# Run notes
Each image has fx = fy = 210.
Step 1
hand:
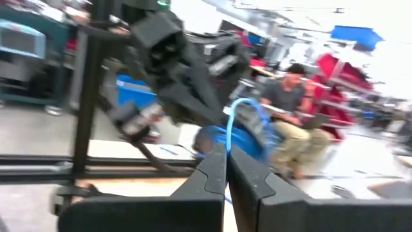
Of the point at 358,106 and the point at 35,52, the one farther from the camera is the point at 358,106.
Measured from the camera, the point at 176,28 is twenty-two centimetres away.
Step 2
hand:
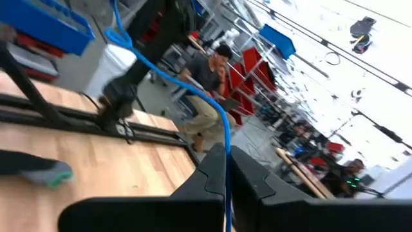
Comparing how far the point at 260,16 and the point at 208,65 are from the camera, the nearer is the point at 208,65.
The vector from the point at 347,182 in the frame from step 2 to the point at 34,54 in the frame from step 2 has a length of three hundred sixty-one centimetres.
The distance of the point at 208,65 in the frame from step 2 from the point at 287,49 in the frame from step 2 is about one hundred thirty-seven centimetres.
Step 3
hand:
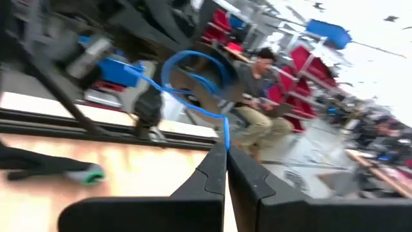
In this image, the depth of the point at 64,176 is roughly forty-six centimetres.
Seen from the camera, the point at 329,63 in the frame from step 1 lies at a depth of two hundred eighty-seven centimetres.
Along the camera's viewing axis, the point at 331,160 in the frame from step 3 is four hundred four centimetres out.
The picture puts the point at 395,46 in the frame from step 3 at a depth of three hundred thirty-one centimetres.
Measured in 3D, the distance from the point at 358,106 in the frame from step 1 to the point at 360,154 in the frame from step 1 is one hundred thirty-six centimetres.
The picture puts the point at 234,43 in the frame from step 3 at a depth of four hundred fifty-one centimetres.
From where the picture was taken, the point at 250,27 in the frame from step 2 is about four hundred sixty-five centimetres away.
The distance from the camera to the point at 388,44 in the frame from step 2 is three hundred seventeen centimetres.
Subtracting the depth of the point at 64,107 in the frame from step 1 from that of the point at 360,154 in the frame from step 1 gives two hundred one centimetres.
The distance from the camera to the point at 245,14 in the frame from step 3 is four hundred eighty-six centimetres.
